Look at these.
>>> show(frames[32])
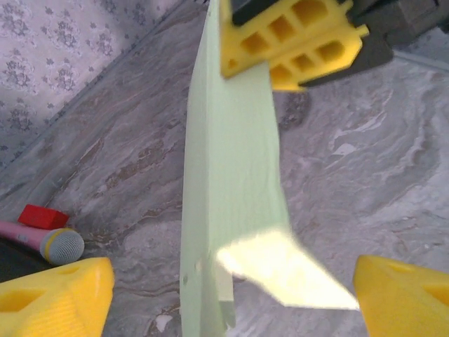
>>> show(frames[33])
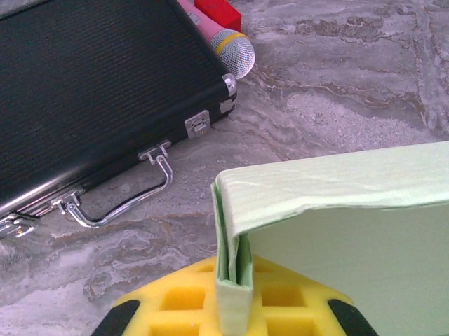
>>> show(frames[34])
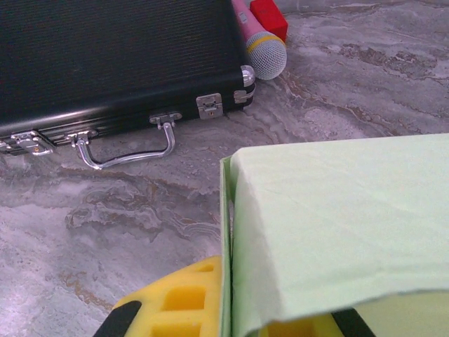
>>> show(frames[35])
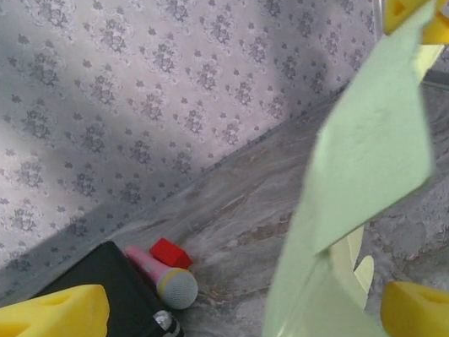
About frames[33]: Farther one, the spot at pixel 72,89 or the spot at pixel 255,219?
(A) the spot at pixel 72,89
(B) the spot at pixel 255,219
(A)
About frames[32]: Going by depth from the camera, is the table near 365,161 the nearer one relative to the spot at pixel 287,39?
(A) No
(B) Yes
(A)
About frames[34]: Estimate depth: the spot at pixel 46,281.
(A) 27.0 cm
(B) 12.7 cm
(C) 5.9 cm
(A)
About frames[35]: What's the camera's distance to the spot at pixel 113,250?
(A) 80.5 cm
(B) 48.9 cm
(B)
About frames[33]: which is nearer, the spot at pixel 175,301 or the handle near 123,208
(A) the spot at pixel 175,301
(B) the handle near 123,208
(A)
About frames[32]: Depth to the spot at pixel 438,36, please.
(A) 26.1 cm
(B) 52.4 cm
(B)
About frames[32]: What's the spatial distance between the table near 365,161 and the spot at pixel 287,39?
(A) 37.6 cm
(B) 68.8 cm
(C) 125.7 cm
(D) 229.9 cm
(A)
